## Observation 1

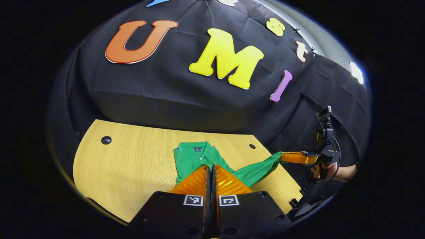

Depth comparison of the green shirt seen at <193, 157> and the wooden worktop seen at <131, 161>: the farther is the green shirt.
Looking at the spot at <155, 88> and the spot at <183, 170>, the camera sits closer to the spot at <183, 170>.
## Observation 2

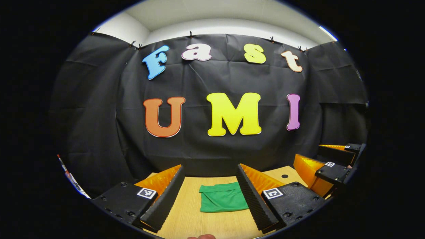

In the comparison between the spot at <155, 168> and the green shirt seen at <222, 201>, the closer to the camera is the green shirt seen at <222, 201>.
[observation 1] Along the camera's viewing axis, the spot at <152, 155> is 34.5 centimetres out.
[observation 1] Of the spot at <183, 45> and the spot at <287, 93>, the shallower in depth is the spot at <183, 45>.
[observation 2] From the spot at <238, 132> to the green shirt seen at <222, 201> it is 44.2 centimetres.
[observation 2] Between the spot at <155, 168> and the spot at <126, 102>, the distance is 59.0 centimetres.
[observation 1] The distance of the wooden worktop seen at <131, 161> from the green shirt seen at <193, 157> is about 24.5 centimetres.
